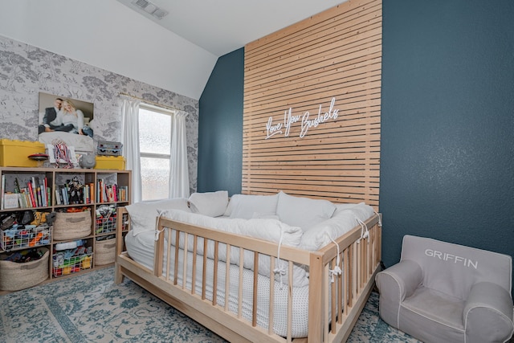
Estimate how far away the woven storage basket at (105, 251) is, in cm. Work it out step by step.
Edges: (104, 239), (104, 265)
Physical size ≈ 30.3 cm
Size in pixels = 265 - 239 = 26 px
Focal length ≈ 240 px
Depth = focal length × physical size / size in pixels = 240 × 30.3 / 26 = 279.7 cm
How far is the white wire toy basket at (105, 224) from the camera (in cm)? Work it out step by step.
Edges: (95, 224), (115, 224)
Physical size ≈ 24.5 cm
Size in pixels = 115 - 95 = 20 px
Depth = focal length × physical size / size in pixels = 240 × 24.5 / 20 = 294.0 cm
